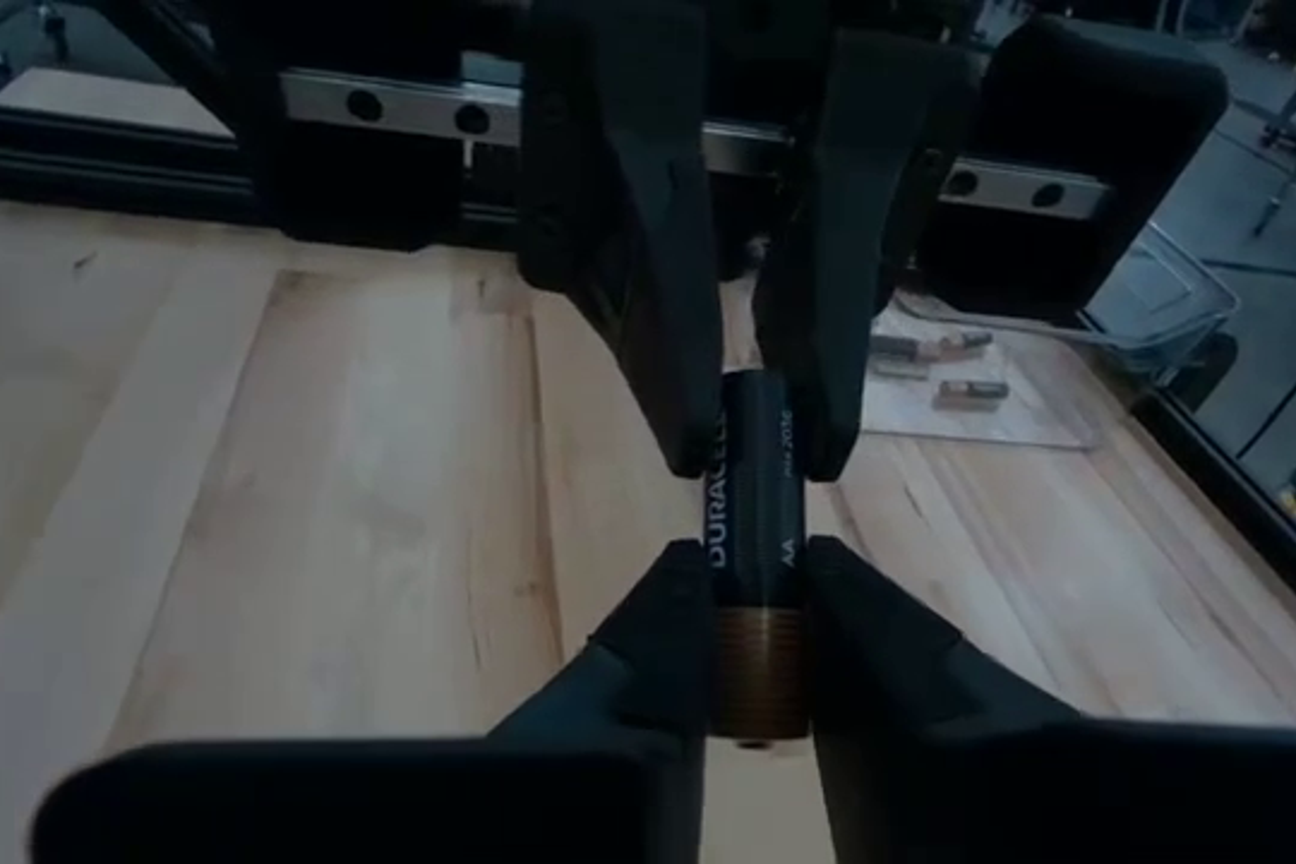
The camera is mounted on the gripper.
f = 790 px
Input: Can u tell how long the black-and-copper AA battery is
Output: 47 millimeters or so.
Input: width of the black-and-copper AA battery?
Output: 11 millimeters or so.
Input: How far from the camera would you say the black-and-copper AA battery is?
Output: About 102 millimeters from the camera.
